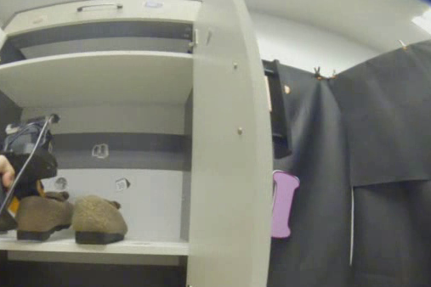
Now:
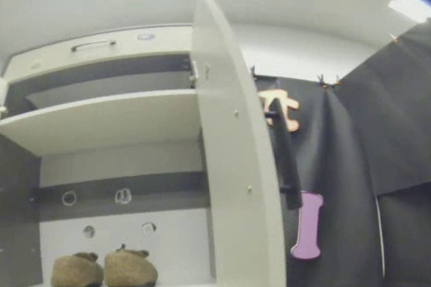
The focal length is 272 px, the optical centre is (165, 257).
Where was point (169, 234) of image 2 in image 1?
[143, 192]
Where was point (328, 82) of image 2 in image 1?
[323, 75]
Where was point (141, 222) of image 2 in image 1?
[115, 178]
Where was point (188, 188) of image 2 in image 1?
[168, 150]
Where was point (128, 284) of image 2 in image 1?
[97, 229]
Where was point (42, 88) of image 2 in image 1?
[38, 42]
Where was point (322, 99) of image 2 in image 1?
[314, 89]
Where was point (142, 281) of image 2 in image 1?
[111, 230]
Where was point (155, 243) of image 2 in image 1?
[128, 198]
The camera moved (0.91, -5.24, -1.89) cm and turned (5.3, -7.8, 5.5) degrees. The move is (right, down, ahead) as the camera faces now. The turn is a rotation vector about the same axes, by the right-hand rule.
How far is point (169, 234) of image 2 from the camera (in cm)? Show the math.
Same point in image 1: (143, 192)
Lens distortion: too large to triangulate
Depth ≈ 73.2 cm
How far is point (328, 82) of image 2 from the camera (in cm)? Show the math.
Same point in image 1: (323, 75)
Lens distortion: too large to triangulate
Depth ≈ 89.2 cm
